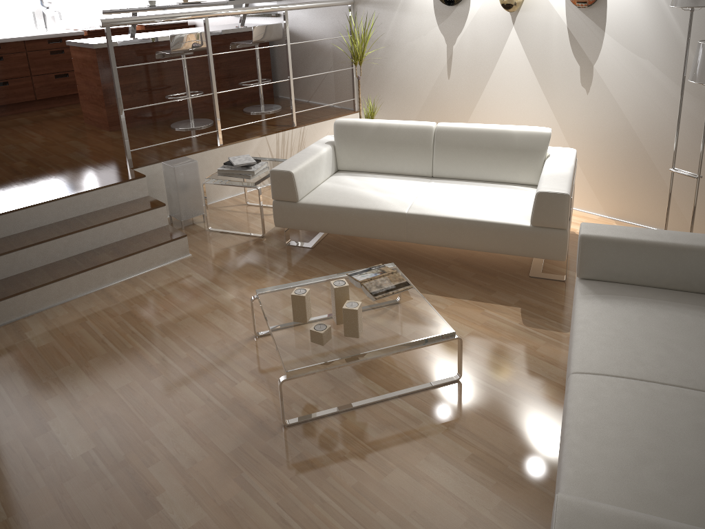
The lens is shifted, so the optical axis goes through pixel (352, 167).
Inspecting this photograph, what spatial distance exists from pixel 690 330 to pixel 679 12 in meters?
2.16

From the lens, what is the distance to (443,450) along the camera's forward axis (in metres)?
2.24

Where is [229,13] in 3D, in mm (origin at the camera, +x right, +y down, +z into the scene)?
(-951, -1196, 4666)

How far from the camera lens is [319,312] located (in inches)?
108

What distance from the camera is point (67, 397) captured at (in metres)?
2.64

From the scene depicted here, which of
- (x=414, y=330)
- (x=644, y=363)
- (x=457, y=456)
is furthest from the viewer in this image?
(x=414, y=330)

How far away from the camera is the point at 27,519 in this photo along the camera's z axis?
204 cm

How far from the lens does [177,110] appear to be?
5906 mm

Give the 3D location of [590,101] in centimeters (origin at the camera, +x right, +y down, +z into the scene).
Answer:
(162, -45, 411)

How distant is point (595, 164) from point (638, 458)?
2818mm

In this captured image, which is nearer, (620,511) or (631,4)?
(620,511)

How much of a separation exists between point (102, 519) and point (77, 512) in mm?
102

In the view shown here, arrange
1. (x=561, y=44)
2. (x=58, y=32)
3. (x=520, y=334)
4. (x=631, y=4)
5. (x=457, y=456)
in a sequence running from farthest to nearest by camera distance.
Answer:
(x=58, y=32) → (x=561, y=44) → (x=631, y=4) → (x=520, y=334) → (x=457, y=456)

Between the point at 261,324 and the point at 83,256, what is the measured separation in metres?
1.31

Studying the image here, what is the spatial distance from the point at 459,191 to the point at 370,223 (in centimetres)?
60

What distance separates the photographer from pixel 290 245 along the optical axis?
13.2ft

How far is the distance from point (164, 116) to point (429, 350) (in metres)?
3.94

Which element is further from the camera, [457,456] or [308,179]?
[308,179]

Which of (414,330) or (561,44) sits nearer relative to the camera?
(414,330)

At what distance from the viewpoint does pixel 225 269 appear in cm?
374

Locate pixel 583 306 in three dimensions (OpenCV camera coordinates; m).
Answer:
(0.93, 0.56, 2.43)

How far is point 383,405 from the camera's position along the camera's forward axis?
2.49 meters

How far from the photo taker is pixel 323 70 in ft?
19.9
